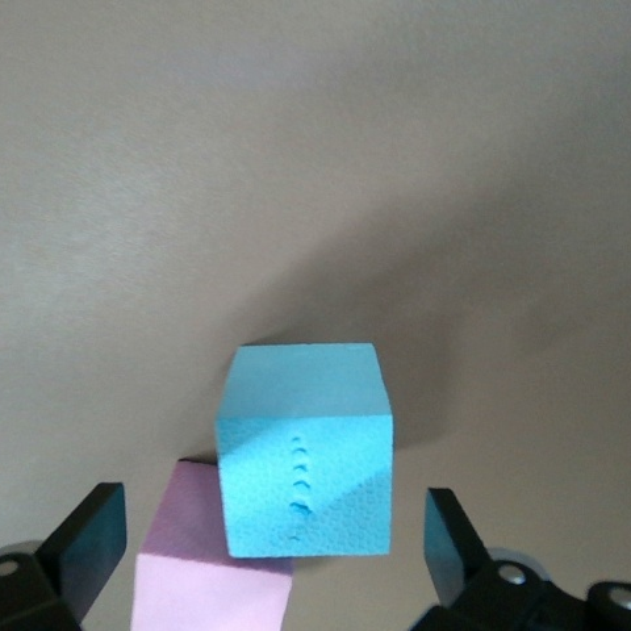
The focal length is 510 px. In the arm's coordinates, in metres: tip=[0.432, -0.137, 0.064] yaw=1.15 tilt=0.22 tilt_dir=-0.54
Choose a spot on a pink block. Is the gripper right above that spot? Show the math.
Pink block: pixel (191, 585)
Spot straight below the gripper: (278, 490)
Error right in the image ≈ -0.035 m
Error up in the image ≈ -0.045 m
Image right, in the arm's axes = (cos(yaw), sin(yaw)) = (cos(1.15), sin(1.15)) = (0.408, 0.913)
Image up, in the arm's axes = (-sin(yaw), cos(yaw)) = (-0.913, 0.408)
Move = error right × image right + error up × image up = -0.035 × (0.408, 0.913) + (-0.045) × (-0.913, 0.408) = (0.027, -0.050) m
Goal = tip + move = (0.432, -0.137) + (0.027, -0.050) = (0.459, -0.187) m
Distance to move = √(0.027² + (-0.050)²) = 0.057 m
Lined up (within 0.02 m)? 0.057 ≥ 0.02, so no
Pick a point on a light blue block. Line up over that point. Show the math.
Light blue block: pixel (305, 427)
Spot straight below the gripper: (278, 490)
Error right in the image ≈ 0.010 m
Error up in the image ≈ 0.024 m
Image right, in the arm's axes = (cos(yaw), sin(yaw)) = (cos(1.15), sin(1.15)) = (0.408, 0.913)
Image up, in the arm's axes = (-sin(yaw), cos(yaw)) = (-0.913, 0.408)
Move = error right × image right + error up × image up = 0.010 × (0.408, 0.913) + 0.024 × (-0.913, 0.408) = (-0.018, 0.019) m
Goal = tip + move = (0.432, -0.137) + (-0.018, 0.019) = (0.414, -0.118) m
Distance to move = √((-0.018)² + 0.019²) = 0.026 m
Lined up already (within 0.02 m)? 0.026 ≥ 0.02, so no
